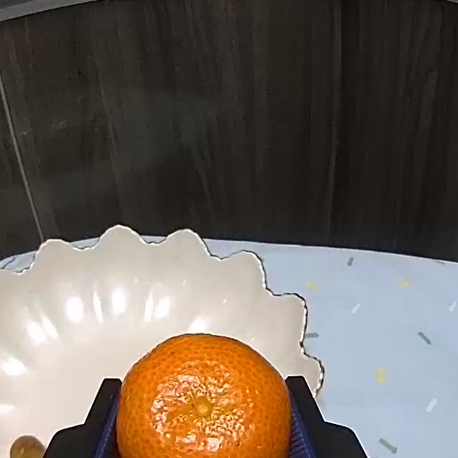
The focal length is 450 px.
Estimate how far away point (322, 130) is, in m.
0.620
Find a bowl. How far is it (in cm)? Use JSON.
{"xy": [20, 362], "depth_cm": 34.7}
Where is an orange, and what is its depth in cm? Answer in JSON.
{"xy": [205, 408], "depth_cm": 9.2}
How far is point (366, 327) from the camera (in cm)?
36.9
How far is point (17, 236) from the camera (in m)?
0.527
